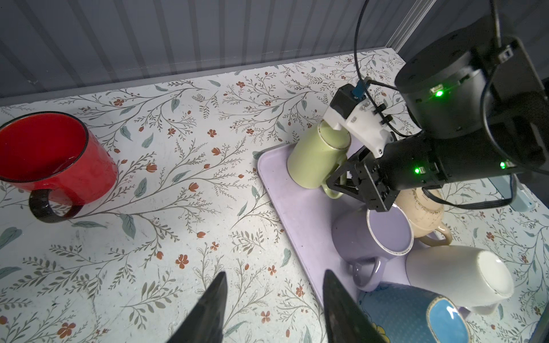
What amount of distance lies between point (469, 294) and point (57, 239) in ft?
1.789

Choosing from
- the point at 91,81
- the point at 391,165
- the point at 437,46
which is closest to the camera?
the point at 437,46

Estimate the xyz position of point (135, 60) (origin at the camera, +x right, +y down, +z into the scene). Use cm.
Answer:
(-27.9, -20.9, 38.6)

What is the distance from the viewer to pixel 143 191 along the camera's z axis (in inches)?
11.75

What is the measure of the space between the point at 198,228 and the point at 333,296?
0.260m

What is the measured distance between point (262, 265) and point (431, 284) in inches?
10.18

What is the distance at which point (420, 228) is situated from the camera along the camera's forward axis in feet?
0.978

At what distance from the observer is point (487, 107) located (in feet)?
0.478

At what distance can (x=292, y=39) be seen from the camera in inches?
20.35

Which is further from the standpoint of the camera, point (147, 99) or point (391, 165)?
point (147, 99)

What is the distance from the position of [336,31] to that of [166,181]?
1.940ft

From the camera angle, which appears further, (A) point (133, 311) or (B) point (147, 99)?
(B) point (147, 99)

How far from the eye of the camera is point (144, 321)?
23.4 cm

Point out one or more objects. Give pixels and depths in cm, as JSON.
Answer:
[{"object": "lavender tray", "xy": [296, 208], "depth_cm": 34.1}, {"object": "pale green mug", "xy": [314, 157], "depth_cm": 30.0}, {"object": "red mug", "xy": [56, 160], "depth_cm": 27.4}]

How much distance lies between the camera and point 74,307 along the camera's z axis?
0.226 metres

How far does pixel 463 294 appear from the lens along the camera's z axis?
0.260 meters

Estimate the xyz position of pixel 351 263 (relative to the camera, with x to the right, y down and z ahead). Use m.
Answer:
(0.124, 0.139, 0.312)

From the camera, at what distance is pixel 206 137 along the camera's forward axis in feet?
1.200
